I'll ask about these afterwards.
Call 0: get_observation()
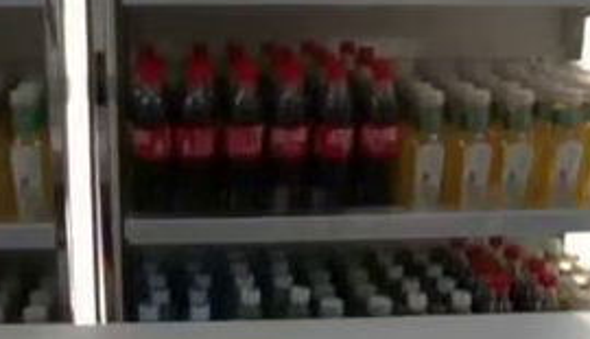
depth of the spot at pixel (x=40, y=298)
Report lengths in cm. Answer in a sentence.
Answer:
The spot at pixel (x=40, y=298) lies at roughly 113.9 cm from the camera.
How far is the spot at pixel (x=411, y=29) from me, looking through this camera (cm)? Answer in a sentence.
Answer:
The depth of the spot at pixel (x=411, y=29) is 149.6 cm.
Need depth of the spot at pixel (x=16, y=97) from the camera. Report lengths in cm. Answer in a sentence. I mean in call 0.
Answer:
Seen from the camera, the spot at pixel (x=16, y=97) lies at a depth of 105.0 cm.
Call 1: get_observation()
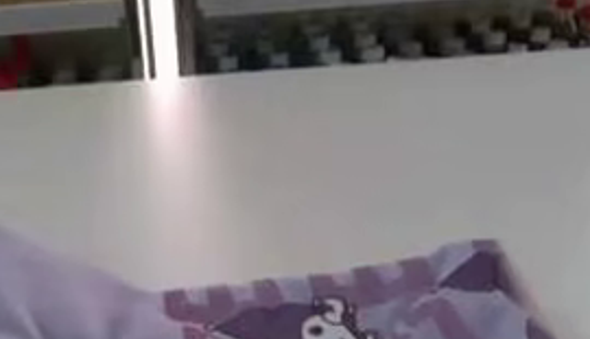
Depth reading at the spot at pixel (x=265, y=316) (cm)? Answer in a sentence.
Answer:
The spot at pixel (x=265, y=316) appears at a camera distance of 25.2 cm.
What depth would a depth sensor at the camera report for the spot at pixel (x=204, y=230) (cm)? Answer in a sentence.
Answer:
The scene depth at the spot at pixel (x=204, y=230) is 32.1 cm.
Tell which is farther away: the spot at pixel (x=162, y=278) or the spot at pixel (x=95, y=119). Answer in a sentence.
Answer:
Of the spot at pixel (x=162, y=278) and the spot at pixel (x=95, y=119), the camera is farther from the spot at pixel (x=95, y=119).
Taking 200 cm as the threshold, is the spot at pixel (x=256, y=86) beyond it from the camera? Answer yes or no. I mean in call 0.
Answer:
no
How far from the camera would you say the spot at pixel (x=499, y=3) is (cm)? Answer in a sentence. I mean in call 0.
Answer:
The depth of the spot at pixel (x=499, y=3) is 114.5 cm.
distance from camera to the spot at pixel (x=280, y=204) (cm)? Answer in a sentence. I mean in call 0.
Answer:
The camera is separated from the spot at pixel (x=280, y=204) by 114.6 cm.
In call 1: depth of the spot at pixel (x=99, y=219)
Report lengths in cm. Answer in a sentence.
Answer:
The depth of the spot at pixel (x=99, y=219) is 32.7 cm.
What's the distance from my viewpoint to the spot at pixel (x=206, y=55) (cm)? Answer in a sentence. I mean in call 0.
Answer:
Seen from the camera, the spot at pixel (x=206, y=55) lies at a depth of 126.7 cm.
